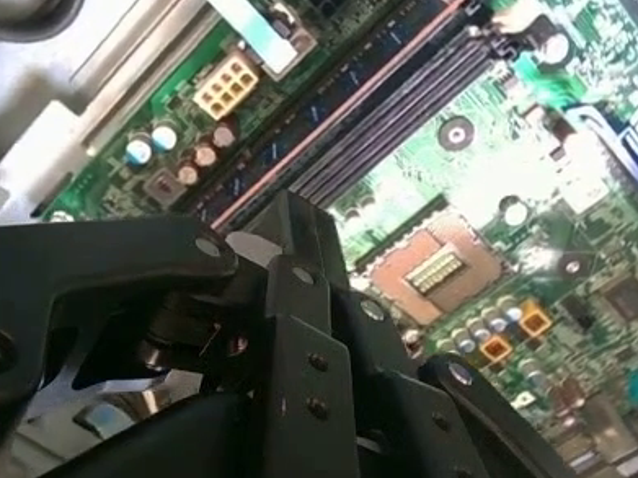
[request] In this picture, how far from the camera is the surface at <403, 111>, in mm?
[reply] 206 mm
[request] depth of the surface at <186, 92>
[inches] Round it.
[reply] 8 in
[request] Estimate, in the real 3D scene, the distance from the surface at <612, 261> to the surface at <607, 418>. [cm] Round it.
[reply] 7 cm
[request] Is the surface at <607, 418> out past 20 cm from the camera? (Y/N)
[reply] Y
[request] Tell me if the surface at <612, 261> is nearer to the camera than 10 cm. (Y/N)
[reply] N
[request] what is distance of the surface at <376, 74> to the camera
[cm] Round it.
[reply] 17 cm
